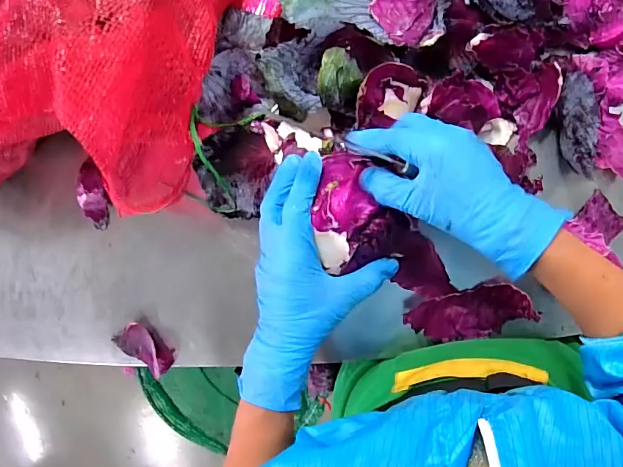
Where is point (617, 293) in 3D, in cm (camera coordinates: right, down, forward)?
(21.6, 4.4, 26.8)

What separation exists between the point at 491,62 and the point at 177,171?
32.2cm

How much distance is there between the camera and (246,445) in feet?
1.193

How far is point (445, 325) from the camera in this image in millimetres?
443

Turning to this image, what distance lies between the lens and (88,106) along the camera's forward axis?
1.023ft

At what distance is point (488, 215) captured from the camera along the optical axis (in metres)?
0.290

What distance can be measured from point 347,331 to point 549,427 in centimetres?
44.6

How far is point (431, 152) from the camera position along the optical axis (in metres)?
0.297

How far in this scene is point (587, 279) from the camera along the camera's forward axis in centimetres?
27.8

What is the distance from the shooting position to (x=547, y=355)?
0.384m

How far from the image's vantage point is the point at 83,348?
557mm

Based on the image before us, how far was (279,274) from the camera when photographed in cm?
35.9

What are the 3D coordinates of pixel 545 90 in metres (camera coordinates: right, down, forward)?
(0.226, -0.144, 0.389)

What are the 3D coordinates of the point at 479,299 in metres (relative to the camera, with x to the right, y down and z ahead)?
(0.170, 0.068, 0.436)
